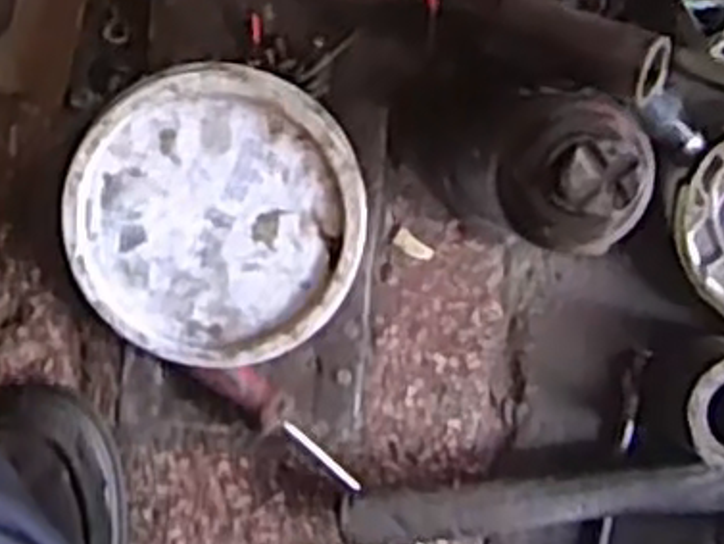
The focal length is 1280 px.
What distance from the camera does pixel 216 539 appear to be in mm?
645

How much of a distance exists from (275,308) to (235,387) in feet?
0.323

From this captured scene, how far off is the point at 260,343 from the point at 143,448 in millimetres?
141

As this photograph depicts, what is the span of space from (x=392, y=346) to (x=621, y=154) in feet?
0.803

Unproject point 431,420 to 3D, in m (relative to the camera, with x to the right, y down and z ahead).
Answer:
(0.035, 0.074, 0.638)

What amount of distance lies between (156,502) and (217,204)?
194 mm

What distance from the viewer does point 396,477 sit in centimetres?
64.0

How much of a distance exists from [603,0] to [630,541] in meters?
0.269

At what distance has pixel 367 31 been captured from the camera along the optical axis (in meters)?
0.626

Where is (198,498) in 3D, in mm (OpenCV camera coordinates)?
(-82, 114, 643)

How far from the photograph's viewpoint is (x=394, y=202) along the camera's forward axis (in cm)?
62.2

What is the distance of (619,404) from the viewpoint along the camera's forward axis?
2.085ft

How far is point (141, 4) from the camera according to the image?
618 millimetres

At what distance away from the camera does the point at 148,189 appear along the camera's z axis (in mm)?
517

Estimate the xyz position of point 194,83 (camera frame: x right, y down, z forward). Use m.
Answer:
(-0.066, -0.074, 0.505)

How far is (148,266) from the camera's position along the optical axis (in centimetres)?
52.3

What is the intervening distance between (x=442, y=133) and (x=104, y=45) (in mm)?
170

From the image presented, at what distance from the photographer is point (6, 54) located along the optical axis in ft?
2.030
